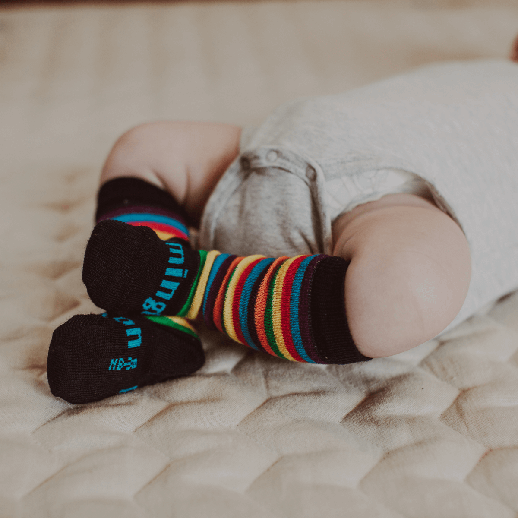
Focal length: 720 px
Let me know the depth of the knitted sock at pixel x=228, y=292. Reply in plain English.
It's about 13.9 inches away.
